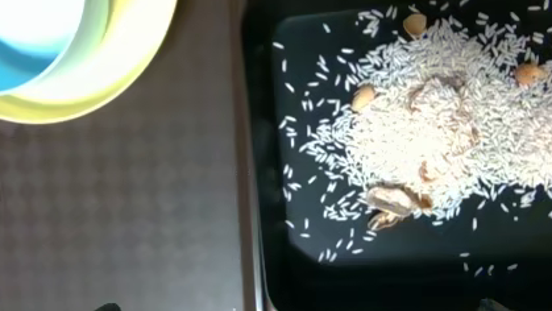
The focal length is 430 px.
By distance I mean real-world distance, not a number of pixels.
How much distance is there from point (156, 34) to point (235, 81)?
0.052 metres

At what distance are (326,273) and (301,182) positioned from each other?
6.0cm

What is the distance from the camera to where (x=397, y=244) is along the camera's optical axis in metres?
0.259

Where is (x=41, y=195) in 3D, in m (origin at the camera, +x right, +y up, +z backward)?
(-0.156, -0.027, -0.289)

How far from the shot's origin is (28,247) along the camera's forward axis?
11.53 inches

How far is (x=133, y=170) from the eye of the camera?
27.9 cm

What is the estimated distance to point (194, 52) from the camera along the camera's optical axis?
268 millimetres

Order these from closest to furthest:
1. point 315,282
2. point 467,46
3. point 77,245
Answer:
1. point 467,46
2. point 315,282
3. point 77,245

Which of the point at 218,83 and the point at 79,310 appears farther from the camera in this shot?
the point at 79,310

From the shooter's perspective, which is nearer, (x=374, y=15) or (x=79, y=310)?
(x=374, y=15)

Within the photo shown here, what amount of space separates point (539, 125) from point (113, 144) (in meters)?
0.258

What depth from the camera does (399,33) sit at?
9.89 inches

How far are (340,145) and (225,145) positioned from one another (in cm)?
7.1

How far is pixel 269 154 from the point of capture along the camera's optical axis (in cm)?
25.8

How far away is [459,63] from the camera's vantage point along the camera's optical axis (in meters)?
0.245

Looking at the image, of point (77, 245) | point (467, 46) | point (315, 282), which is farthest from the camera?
point (77, 245)

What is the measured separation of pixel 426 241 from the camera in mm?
257

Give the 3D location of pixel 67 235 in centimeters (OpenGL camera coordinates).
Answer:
(-14.0, -5.4, -28.8)

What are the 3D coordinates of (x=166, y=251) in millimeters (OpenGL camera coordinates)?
(-72, -63, -280)

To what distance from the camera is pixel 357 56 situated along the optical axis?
25.5cm

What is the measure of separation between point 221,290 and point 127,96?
138mm

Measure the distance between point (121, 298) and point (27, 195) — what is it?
0.307 ft

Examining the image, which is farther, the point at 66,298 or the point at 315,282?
the point at 66,298
